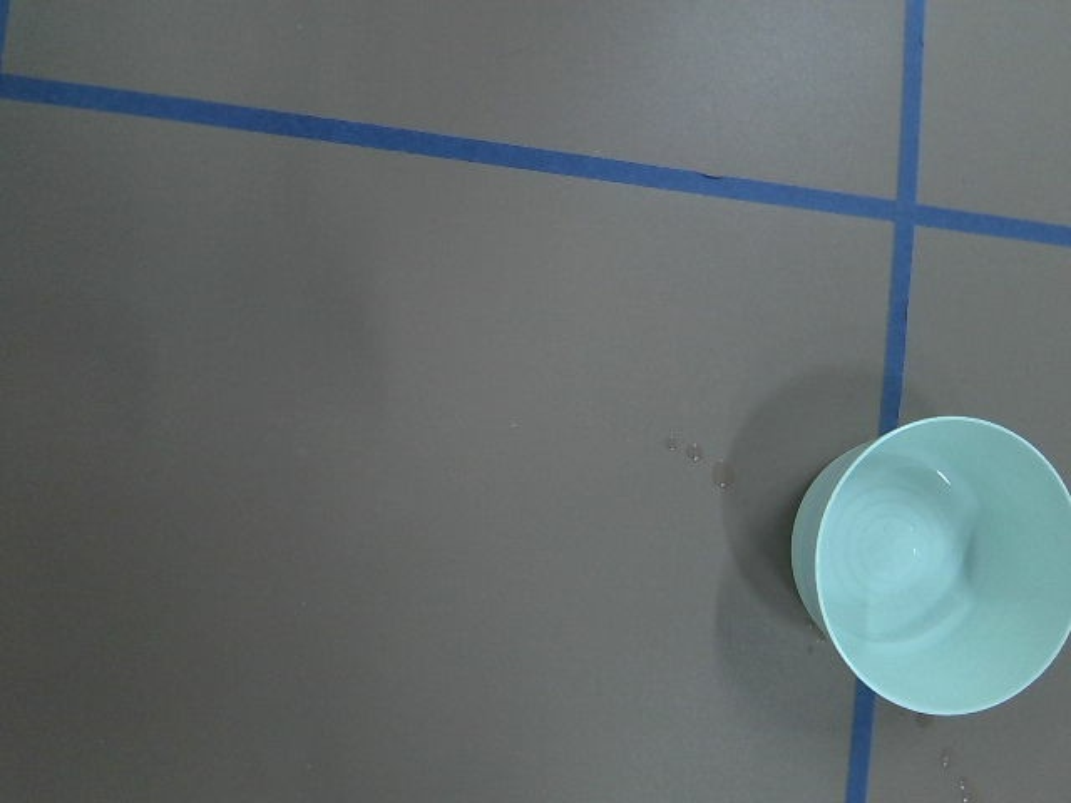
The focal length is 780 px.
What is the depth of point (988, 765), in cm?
36.2
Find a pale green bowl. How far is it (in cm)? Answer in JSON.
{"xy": [931, 534], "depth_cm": 35.8}
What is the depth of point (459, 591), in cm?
33.3
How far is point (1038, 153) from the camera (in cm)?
37.4
